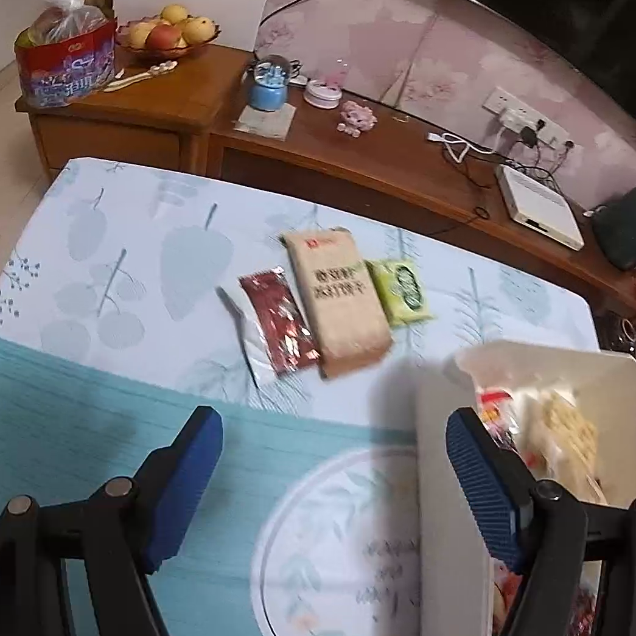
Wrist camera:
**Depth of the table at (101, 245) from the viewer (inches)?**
10.6in

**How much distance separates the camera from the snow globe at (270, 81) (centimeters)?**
80.3cm

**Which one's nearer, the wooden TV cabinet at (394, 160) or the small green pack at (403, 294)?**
The small green pack

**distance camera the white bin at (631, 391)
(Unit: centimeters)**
28.5cm

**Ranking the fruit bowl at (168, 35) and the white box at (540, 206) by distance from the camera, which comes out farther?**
The white box

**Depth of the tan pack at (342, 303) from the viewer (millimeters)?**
298mm

